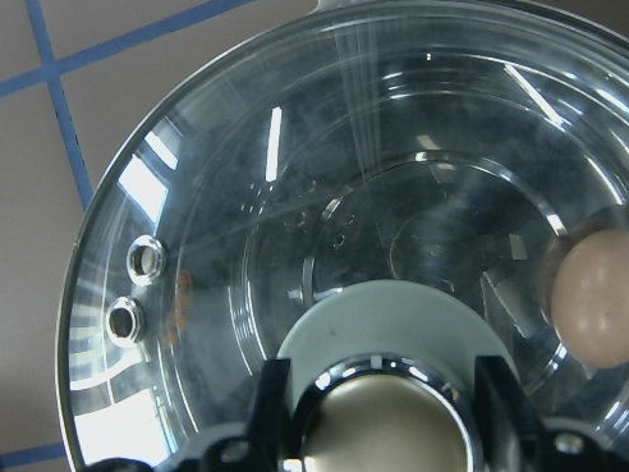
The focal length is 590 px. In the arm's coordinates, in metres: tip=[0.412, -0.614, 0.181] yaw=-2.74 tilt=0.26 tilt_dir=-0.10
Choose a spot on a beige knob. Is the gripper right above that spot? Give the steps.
Beige knob: at (381, 429)
Going straight down, the gripper lands at: (382, 390)
Error right in the picture ~ 0.004 m
Error up in the picture ~ -0.002 m
Picture right, in the arm's axes = (cos(yaw), sin(yaw)) = (cos(-2.74), sin(-2.74)) = (-0.920, -0.391)
Picture up, in the arm's axes = (-sin(yaw), cos(yaw)) = (0.391, -0.920)
Move = error right * picture right + error up * picture up = 0.004 * (-0.920, -0.391) + (-0.002) * (0.391, -0.920) = (-0.004, 0.000) m
Goal = tip + move = (0.412, -0.614) + (-0.004, 0.000) = (0.408, -0.614) m
Distance to move = sqrt((-0.004)**2 + 0.000**2) = 0.004 m
Lined up (within 0.02 m)? 0.004 < 0.02, so yes
